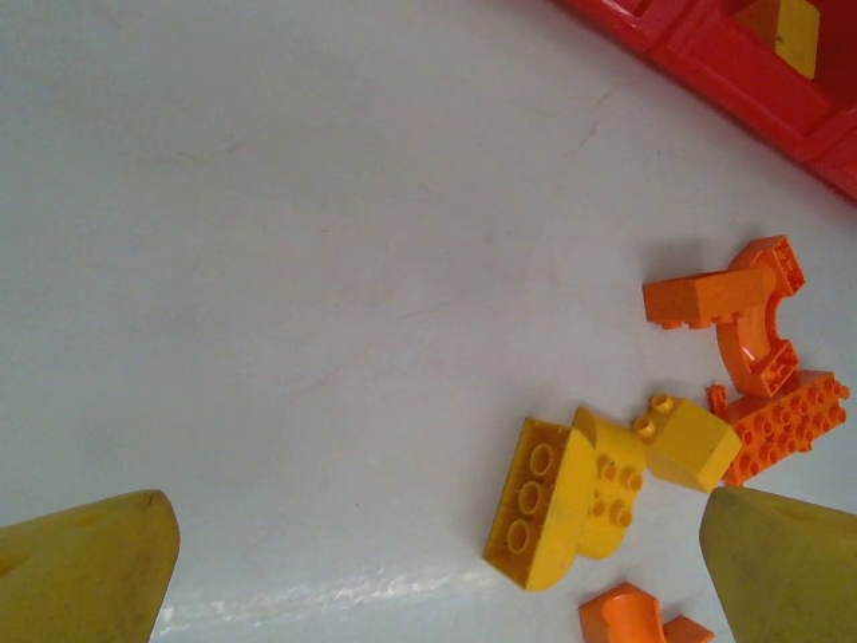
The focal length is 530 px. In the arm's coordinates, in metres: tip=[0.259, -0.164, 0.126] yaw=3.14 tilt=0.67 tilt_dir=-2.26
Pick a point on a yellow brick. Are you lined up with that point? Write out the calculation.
Yellow brick: pixel (691, 448)
Going straight down, the gripper lands at: (301, 433)
Offset right in the picture ≈ 0.172 m
Offset up in the picture ≈ -0.017 m
Picture right, in the arm's axes = (cos(yaw), sin(yaw)) = (cos(3.14), sin(3.14)) = (-1.000, 0.002)
Picture up, in the arm's axes = (-sin(yaw), cos(yaw)) = (-0.002, -1.000)
Move = offset right × picture right + offset up × picture up = 0.172 × (-1.000, 0.002) + (-0.017) × (-0.002, -1.000) = (-0.172, 0.017) m
Goal = tip + move = (0.259, -0.164) + (-0.172, 0.017) = (0.087, -0.147) m
Length of the move = √((-0.172)² + 0.017²) = 0.173 m
Lined up (within 0.02 m)? 0.173 ≥ 0.02, so no
